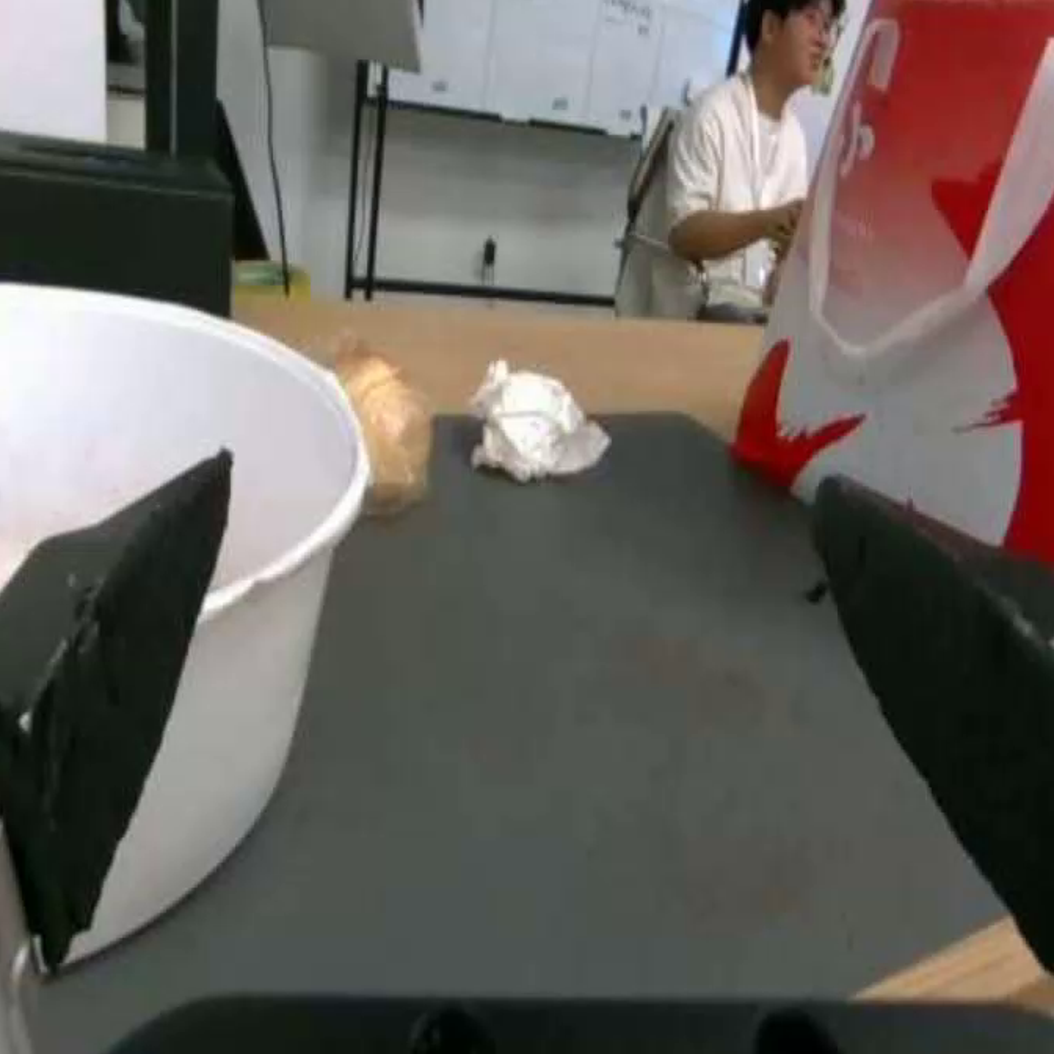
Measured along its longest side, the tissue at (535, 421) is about 3.6 in.
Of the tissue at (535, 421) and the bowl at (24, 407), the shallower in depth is the bowl.
